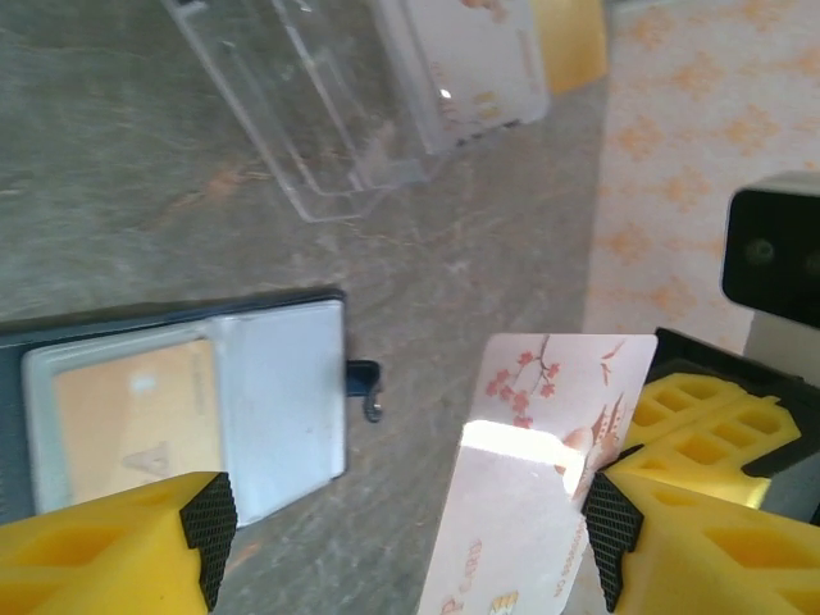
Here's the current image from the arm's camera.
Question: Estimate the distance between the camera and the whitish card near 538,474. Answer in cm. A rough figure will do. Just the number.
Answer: 11

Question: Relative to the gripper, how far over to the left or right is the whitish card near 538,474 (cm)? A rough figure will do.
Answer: right 3

